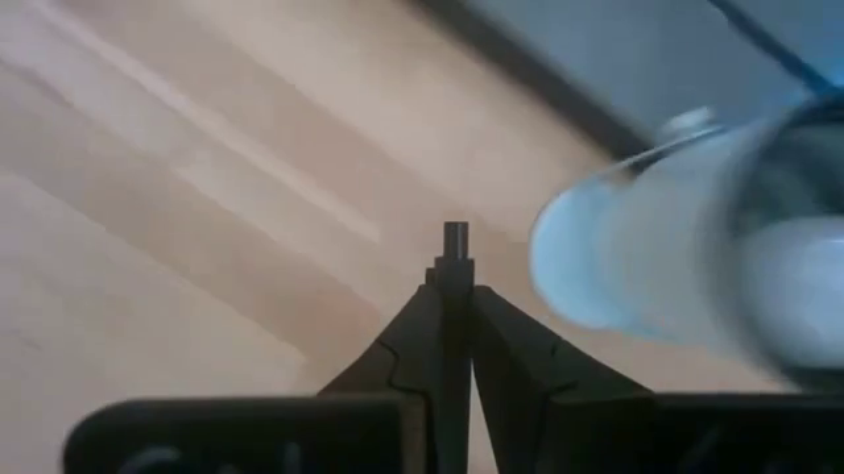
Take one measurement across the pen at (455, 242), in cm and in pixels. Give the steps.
Actual span ≈ 1.1 cm
Opposite edges: (455, 221), (455, 260)
Span in pixels = 260 - 221 = 39 px
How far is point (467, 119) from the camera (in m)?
0.313
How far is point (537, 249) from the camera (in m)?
0.303
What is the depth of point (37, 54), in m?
0.263
